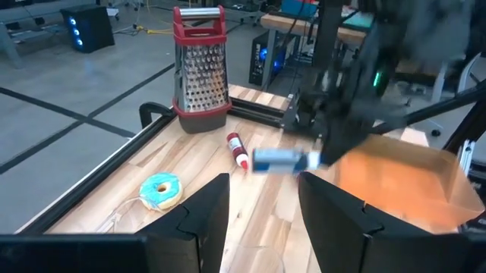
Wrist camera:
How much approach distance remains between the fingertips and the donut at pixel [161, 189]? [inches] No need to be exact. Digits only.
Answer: 13
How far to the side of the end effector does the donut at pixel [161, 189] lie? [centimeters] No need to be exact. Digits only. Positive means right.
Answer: -18
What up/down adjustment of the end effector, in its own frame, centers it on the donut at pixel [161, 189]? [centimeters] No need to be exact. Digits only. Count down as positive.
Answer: 21
